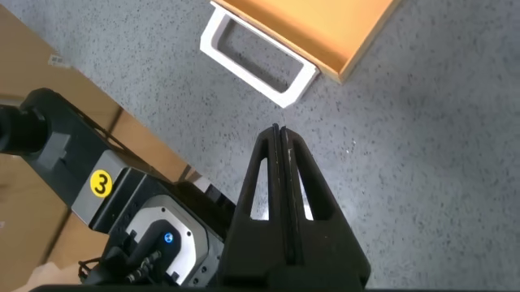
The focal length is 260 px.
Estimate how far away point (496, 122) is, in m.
0.263
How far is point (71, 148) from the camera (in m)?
0.490
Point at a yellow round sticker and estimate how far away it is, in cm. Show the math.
Location: (100, 183)
Endpoints: (101, 169), (101, 197)
Span in the image = 197 - 169 = 28 px
Actual span: about 4.9 cm
Distance from the camera = focal length * actual span / span in the image = 260 * 4.9 / 28 = 45.5 cm
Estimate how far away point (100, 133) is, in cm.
48.7
